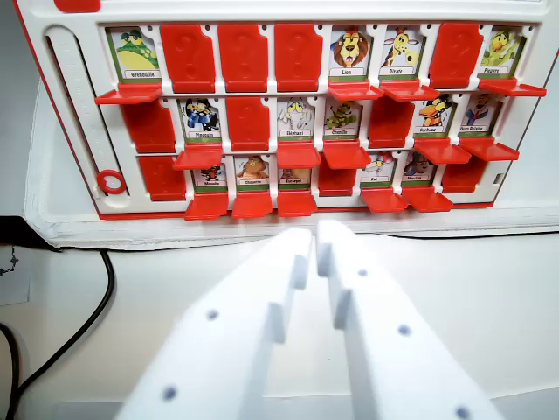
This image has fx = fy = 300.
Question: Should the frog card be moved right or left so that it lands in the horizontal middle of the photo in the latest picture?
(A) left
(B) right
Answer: B

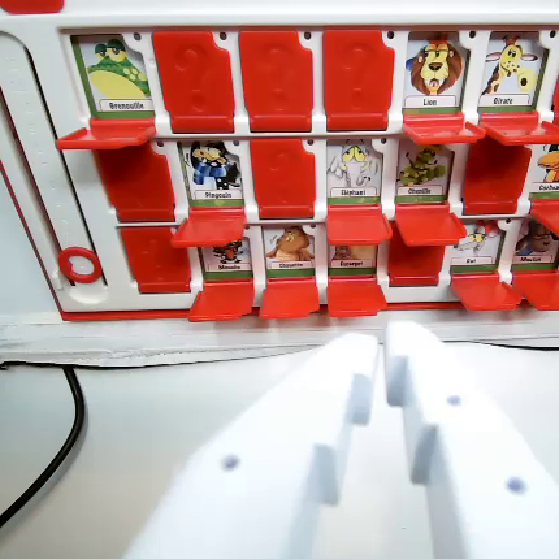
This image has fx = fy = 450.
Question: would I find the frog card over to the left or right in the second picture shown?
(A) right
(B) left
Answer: B

